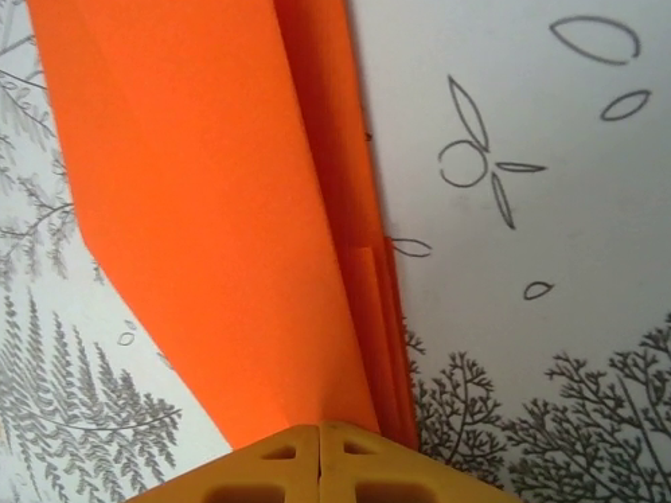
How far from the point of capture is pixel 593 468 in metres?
0.07

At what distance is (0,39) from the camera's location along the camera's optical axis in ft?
0.48

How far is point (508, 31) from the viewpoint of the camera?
0.07 meters

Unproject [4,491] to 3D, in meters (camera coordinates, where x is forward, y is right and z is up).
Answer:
(0.264, -0.171, -0.124)

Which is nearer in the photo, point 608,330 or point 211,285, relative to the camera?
point 608,330

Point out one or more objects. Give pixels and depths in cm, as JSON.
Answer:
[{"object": "paper plane", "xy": [196, 139], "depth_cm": 9.5}]

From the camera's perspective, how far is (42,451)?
210 mm

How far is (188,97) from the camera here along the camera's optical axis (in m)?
0.09

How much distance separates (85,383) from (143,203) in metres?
0.08

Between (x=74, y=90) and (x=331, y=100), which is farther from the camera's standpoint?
(x=74, y=90)

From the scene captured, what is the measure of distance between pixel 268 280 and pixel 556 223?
4.8 cm

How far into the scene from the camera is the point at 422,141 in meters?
0.08

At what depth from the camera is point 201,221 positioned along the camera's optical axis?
0.334 feet

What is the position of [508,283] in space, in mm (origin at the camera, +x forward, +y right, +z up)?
(73, 24, -4)

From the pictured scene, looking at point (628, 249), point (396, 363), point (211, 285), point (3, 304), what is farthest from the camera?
point (3, 304)

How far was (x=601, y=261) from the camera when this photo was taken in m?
0.07

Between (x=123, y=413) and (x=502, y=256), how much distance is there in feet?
0.42

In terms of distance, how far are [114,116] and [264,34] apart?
0.05 metres
